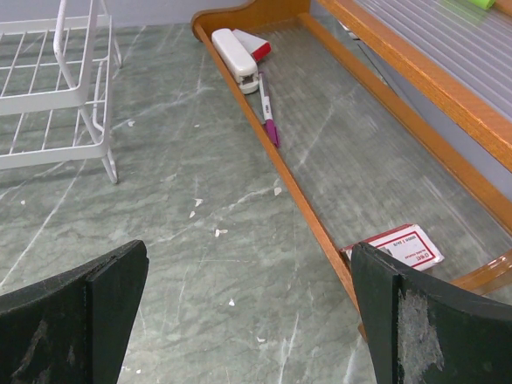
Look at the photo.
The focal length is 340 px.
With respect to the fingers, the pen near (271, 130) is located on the right.
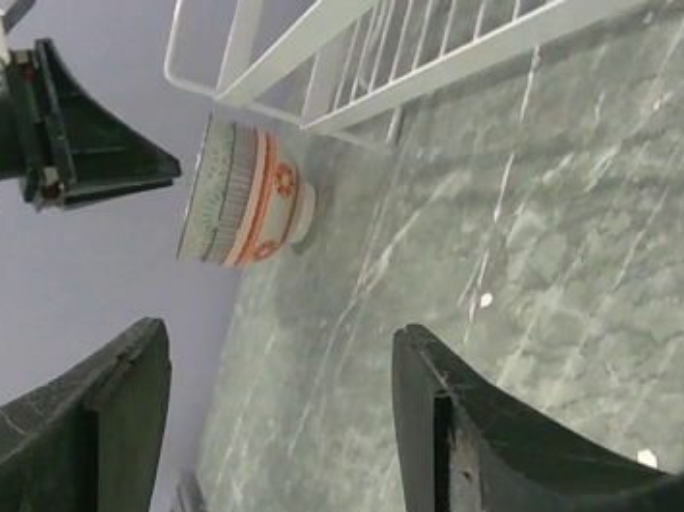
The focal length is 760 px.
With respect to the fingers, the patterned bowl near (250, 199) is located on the left.
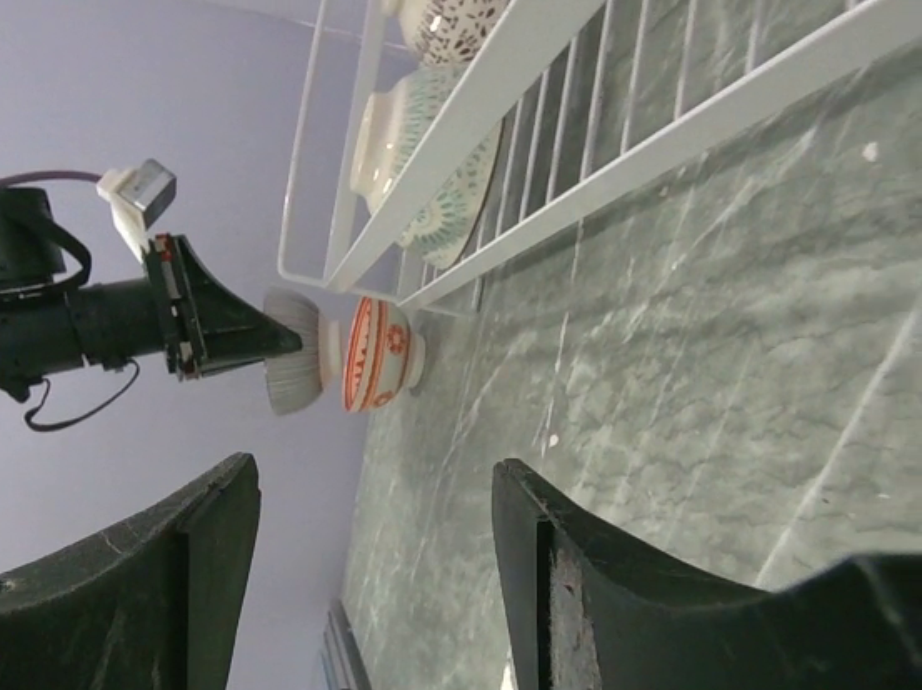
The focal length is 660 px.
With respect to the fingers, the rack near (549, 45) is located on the right.
